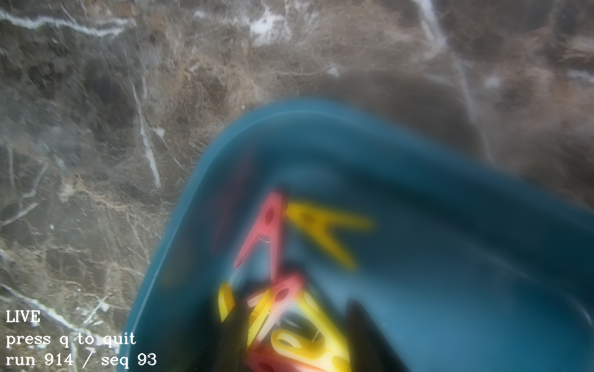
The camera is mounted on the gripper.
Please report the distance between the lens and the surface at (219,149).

87 millimetres

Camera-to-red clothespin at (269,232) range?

135 millimetres

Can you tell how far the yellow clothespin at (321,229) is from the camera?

131 millimetres

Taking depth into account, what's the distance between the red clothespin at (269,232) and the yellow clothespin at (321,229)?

33 millimetres

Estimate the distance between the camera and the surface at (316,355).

126 millimetres

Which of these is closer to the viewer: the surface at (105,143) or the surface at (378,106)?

The surface at (378,106)

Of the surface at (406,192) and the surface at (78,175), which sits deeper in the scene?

The surface at (78,175)

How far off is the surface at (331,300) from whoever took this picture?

138 millimetres

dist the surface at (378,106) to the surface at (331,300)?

126 millimetres

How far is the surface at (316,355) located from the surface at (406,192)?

105 millimetres

